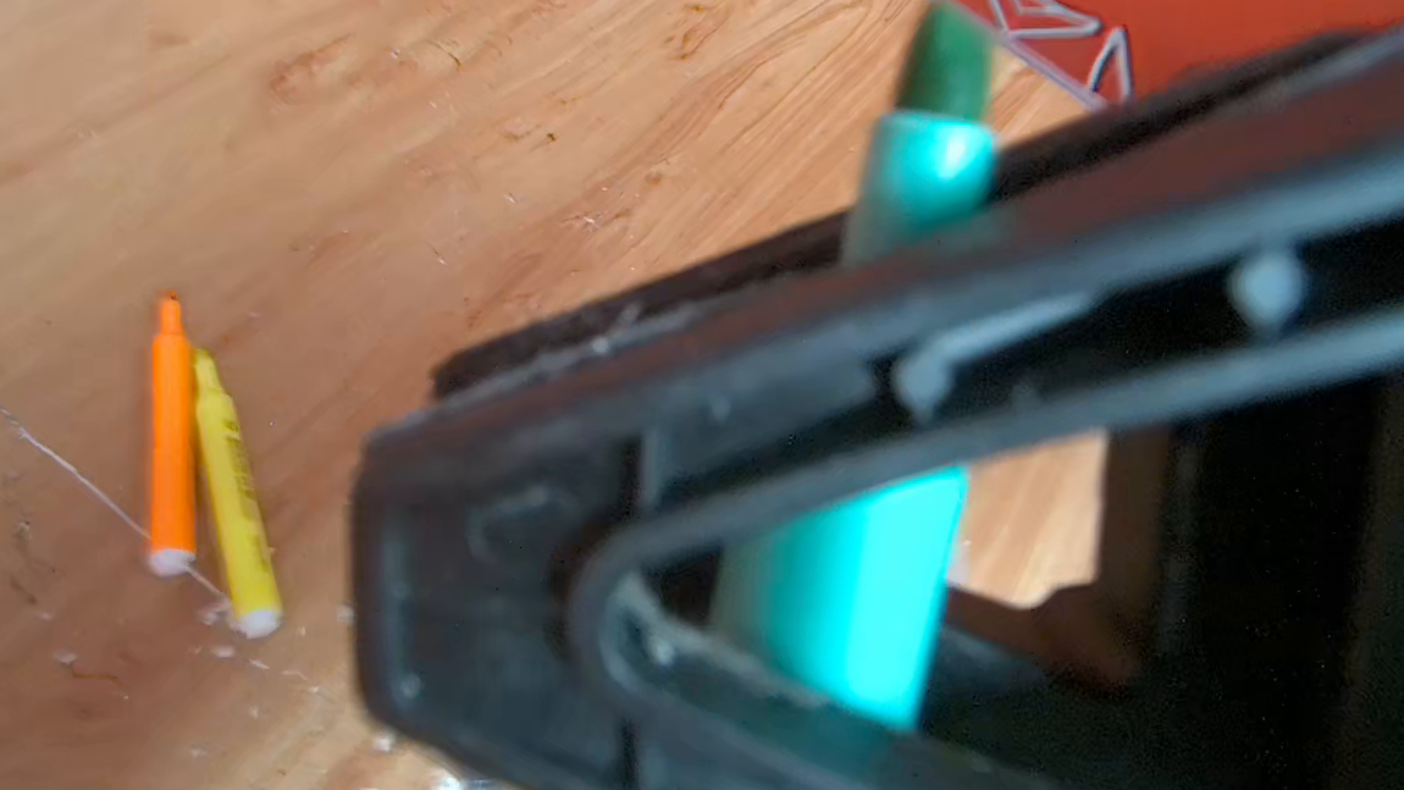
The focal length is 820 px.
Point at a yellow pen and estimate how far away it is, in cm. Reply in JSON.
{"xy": [239, 529], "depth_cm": 32.8}
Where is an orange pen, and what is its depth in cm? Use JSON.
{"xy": [175, 371], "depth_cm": 35.6}
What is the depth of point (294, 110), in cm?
44.8
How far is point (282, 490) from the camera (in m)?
0.350
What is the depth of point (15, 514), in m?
0.329
